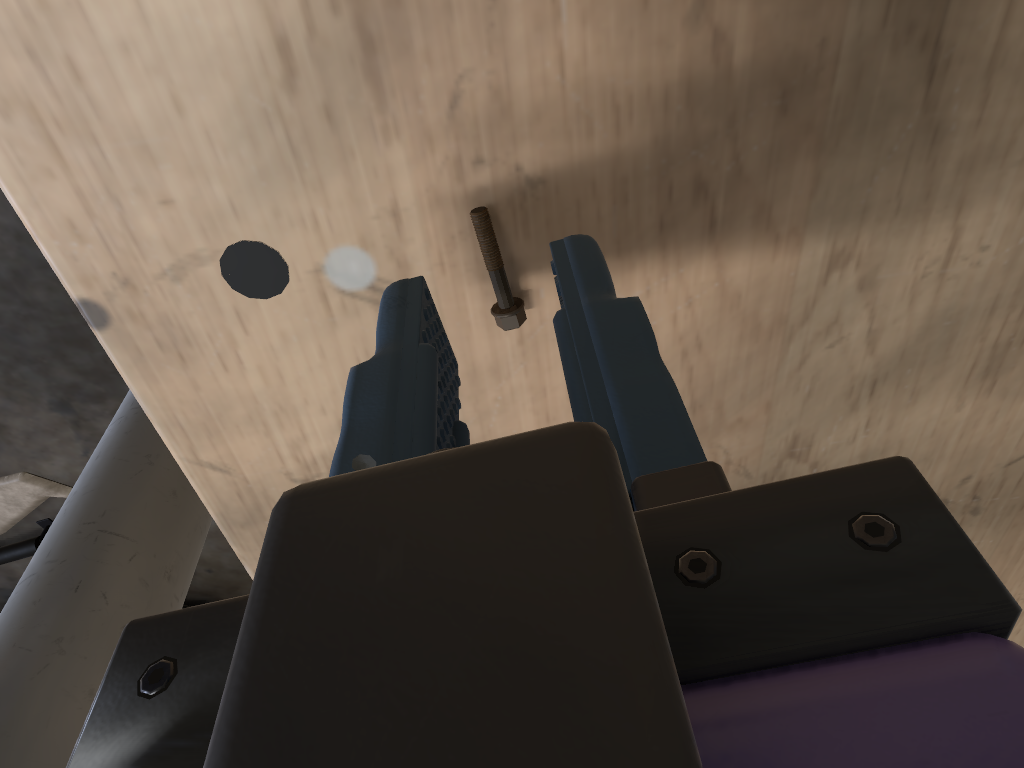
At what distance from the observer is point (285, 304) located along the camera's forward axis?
19.2cm

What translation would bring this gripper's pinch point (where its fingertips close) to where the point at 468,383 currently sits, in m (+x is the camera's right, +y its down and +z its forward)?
(-0.012, 0.018, 0.059)

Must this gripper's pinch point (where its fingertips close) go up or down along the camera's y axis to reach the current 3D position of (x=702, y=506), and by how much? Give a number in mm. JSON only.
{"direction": "down", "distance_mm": 32}

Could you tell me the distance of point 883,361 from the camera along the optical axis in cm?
22.5

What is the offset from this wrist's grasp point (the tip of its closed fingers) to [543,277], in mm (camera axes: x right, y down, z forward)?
(12, -13, 36)

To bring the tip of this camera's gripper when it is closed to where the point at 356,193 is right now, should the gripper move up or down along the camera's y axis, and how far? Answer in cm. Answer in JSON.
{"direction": "up", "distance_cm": 3.2}

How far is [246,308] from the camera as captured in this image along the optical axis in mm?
191

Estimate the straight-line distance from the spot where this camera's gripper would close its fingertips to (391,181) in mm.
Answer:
47

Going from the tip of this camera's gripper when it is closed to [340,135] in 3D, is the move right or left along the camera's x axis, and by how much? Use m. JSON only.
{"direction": "left", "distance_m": 0.040}

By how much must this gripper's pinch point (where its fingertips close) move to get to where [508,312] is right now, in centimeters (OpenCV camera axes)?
(0.2, -0.2, 3.1)

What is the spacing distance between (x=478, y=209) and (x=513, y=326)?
0.116 feet

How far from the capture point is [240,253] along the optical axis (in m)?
0.180

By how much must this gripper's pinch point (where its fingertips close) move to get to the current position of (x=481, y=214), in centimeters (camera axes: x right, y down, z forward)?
(-0.5, -2.7, 1.7)

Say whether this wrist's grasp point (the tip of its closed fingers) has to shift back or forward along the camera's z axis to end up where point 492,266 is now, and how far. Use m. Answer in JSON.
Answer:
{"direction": "forward", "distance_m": 0.025}

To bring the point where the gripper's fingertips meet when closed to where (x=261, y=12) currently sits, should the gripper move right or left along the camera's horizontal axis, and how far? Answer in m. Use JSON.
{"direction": "left", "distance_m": 0.053}

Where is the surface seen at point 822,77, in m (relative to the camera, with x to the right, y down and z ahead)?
(0.078, -0.077, 0.163)

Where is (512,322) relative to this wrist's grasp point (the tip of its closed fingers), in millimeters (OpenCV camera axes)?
(3, 1, 34)

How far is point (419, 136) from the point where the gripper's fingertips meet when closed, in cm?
4.9
